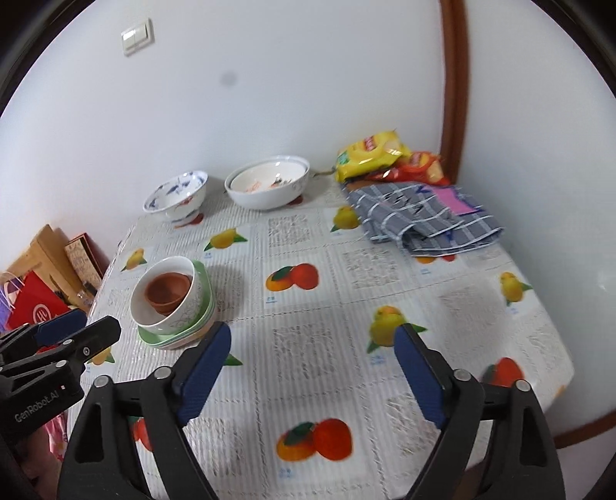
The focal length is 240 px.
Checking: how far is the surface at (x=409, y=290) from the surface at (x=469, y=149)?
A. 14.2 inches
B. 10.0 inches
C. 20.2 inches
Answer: C.
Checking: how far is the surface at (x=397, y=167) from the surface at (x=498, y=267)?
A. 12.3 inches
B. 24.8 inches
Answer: A.
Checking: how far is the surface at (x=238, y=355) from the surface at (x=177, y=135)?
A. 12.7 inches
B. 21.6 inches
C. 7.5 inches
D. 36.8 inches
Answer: B.
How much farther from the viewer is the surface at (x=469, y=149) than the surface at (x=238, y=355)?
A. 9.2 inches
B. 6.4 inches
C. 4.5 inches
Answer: A.
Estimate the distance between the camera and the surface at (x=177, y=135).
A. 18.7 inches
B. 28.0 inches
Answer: A.
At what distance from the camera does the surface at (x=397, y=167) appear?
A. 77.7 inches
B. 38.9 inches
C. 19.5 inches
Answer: C.
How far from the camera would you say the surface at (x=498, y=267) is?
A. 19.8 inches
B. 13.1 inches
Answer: B.
